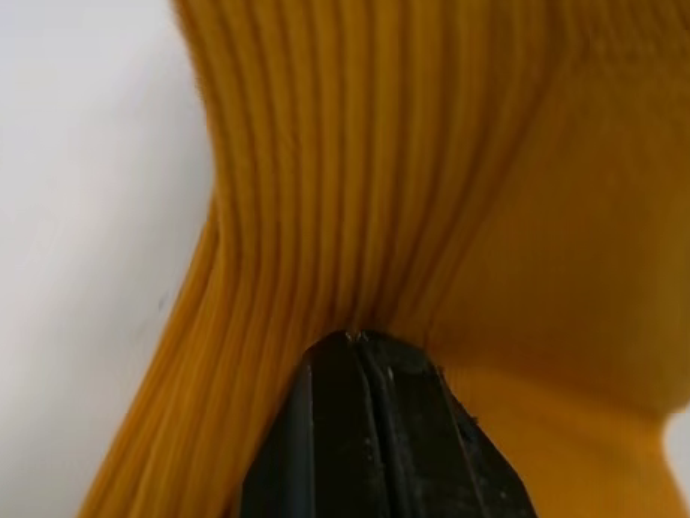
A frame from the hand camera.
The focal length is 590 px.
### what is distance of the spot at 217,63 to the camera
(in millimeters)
I'd say 71 millimeters.

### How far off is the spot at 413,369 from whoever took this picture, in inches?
Depth: 3.0 inches.

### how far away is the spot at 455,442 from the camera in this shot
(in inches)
Close to 2.6 inches.

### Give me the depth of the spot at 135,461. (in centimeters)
Estimated at 7.9 centimeters.

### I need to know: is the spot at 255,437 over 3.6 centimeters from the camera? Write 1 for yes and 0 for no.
1

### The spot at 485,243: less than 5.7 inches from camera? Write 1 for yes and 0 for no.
1

